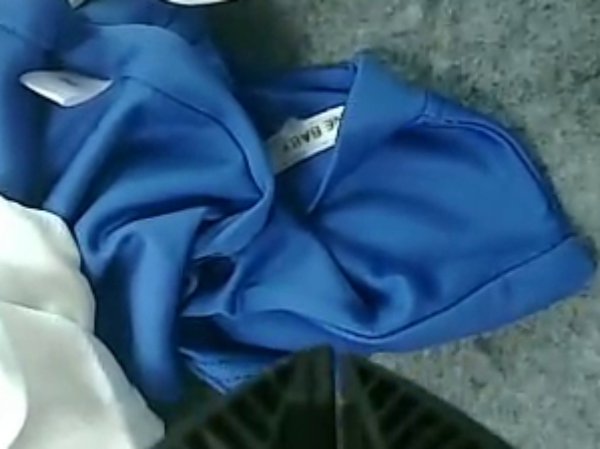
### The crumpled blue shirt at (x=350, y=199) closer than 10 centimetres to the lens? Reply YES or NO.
NO

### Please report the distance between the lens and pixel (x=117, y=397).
roughly 23.3 centimetres

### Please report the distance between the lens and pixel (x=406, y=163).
roughly 23.8 centimetres

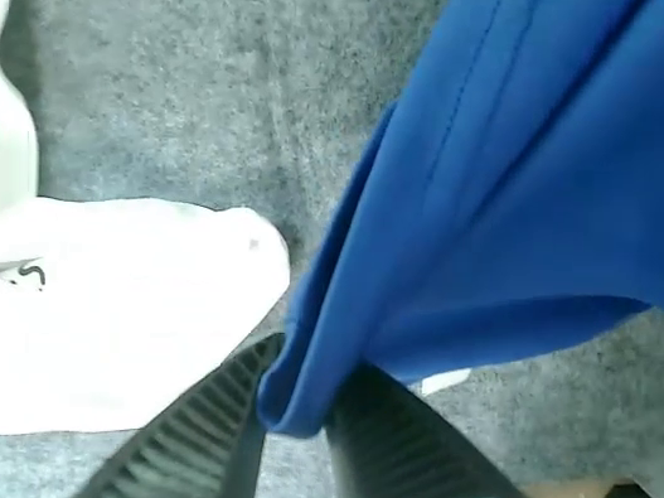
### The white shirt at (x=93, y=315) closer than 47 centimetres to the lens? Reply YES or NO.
YES

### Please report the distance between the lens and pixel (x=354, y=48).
roughly 18.9 centimetres

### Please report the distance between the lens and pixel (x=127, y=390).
roughly 21.2 centimetres

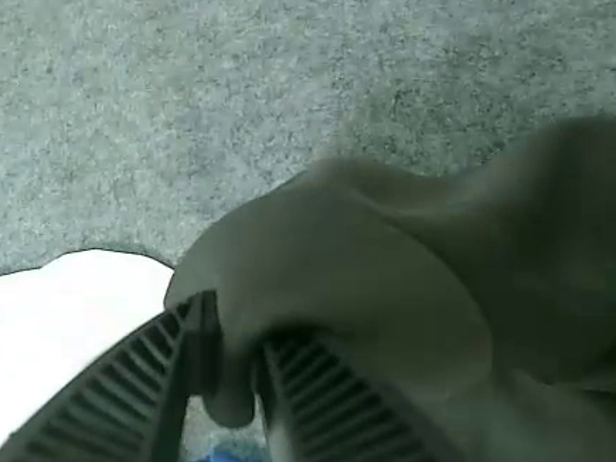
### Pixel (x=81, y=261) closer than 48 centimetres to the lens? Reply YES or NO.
YES

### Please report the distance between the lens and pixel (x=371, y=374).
roughly 10.5 centimetres

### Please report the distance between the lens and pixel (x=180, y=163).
roughly 31.7 centimetres

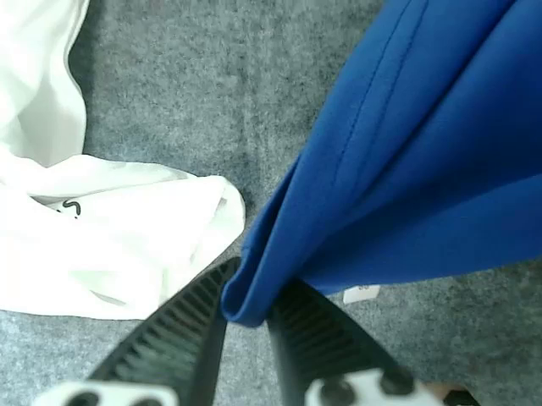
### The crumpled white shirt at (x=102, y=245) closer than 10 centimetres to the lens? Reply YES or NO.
NO

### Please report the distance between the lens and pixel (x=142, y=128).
roughly 20.5 centimetres

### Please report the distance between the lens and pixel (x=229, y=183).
roughly 18.2 centimetres

